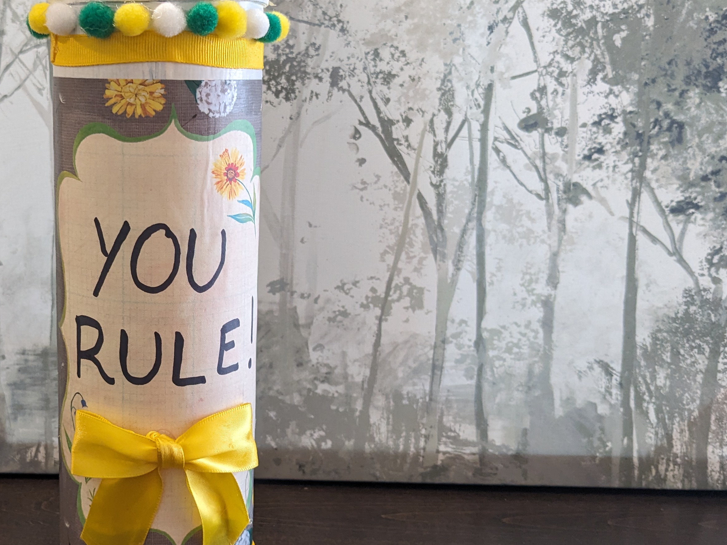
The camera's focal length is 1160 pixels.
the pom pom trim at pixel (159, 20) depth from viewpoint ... 0.39m
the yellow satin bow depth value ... 0.43m
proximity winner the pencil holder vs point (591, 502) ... the pencil holder
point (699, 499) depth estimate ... 0.54m
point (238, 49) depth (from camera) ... 0.41m
